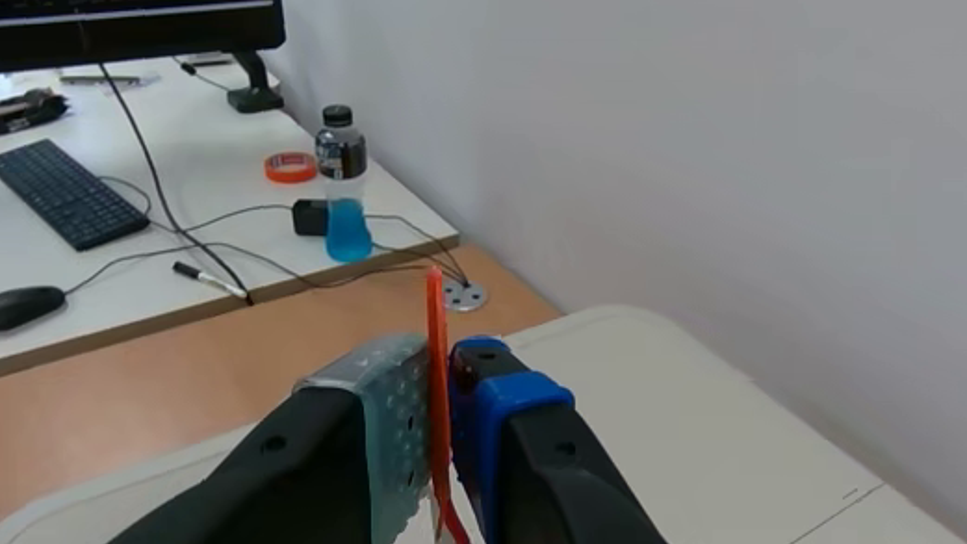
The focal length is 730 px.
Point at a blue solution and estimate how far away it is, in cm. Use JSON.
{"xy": [349, 244], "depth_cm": 106.4}
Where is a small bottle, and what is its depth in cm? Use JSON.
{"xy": [342, 155], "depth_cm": 96.5}
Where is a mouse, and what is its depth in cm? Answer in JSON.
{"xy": [12, 309], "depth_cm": 89.8}
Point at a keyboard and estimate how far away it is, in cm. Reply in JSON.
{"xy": [62, 192], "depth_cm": 114.7}
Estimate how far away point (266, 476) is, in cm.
8.2
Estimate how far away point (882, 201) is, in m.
0.594
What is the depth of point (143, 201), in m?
1.164
